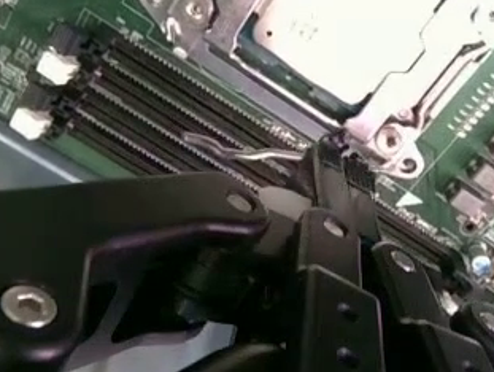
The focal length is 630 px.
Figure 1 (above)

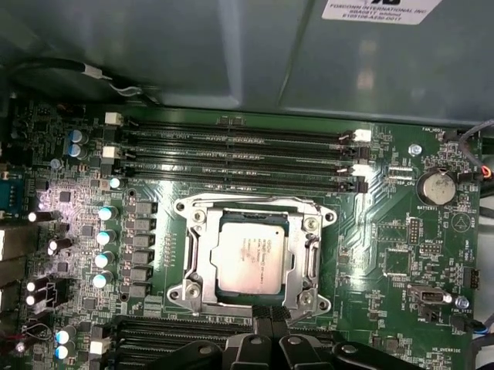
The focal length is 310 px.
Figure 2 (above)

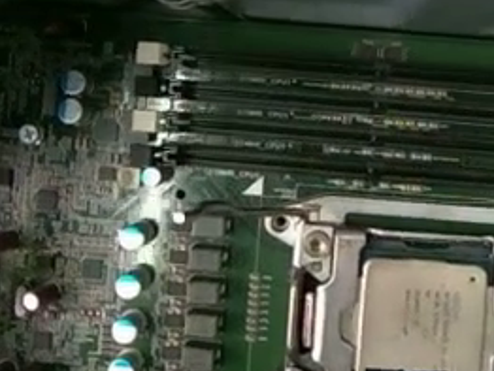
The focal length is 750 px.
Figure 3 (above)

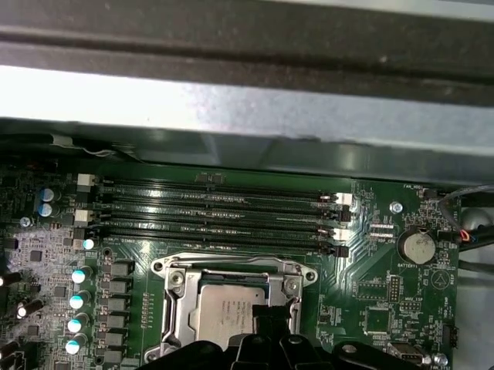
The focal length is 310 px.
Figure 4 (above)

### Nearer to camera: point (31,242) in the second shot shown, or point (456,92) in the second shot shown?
point (456,92) in the second shot shown

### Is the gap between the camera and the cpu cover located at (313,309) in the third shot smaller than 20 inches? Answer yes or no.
yes

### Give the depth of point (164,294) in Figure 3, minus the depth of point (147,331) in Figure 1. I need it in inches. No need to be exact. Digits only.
6

